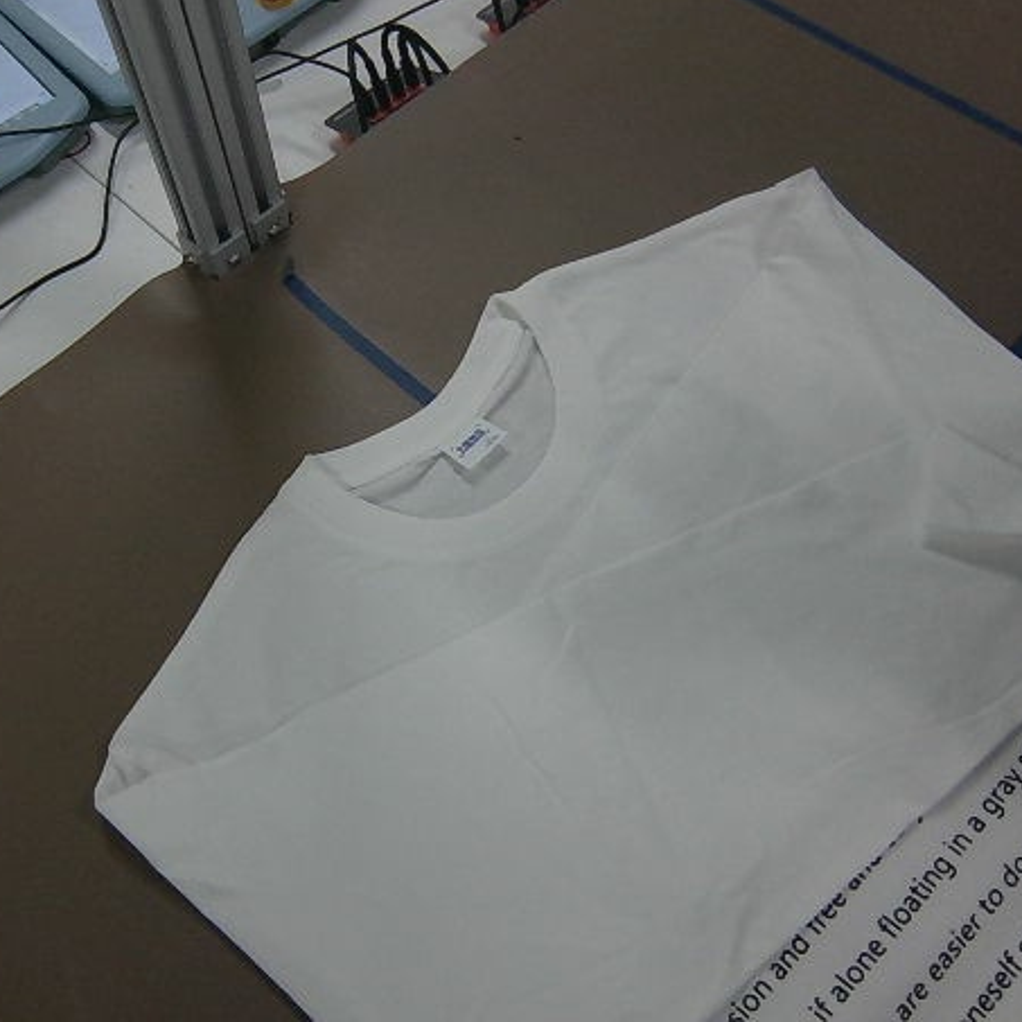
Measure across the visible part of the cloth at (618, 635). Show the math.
Real size: about 50.5 cm
Opposite edges: (266, 971), (958, 311)
Size in the image = sqrt((958 - 266)^2 + (971 - 311)^2) = 956 px
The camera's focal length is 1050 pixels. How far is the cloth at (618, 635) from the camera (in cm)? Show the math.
Depth = focal length * real size / size in the image = 1050 * 50.5 / 956 = 55.5 cm
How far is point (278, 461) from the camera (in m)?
0.585
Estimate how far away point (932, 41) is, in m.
0.709
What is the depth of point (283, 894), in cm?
47.1
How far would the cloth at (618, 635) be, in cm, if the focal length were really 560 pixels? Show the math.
Depth = focal length * real size / size in the image = 560 * 50.5 / 956 = 29.6 cm
